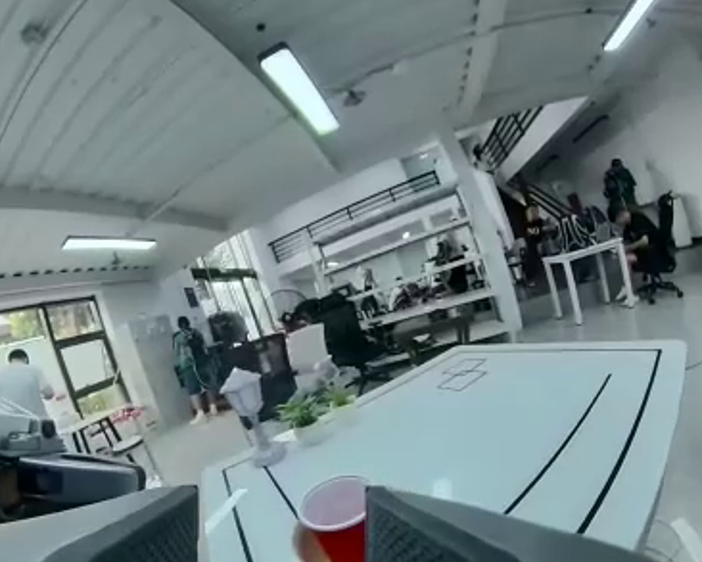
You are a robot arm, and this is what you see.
**Report the point-to-point distance between point x=413, y=394 and point x=165, y=340. (in m)**
4.49 m

**If I'm looking through this camera, how far away is point x=165, y=340 in m?**
3.88 m

**I'm trying to figure out how much farther back point x=507, y=221 is than point x=27, y=227. Any idea in m?**
3.45 m

**What's the length of the vector from point x=146, y=421 to point x=507, y=221 in m?**
6.94 m

**From this vantage point, how far off is point x=208, y=309 in m?**
4.39 m

**I'd like the distance from the camera to point x=413, y=394. (in m)**
0.63 m

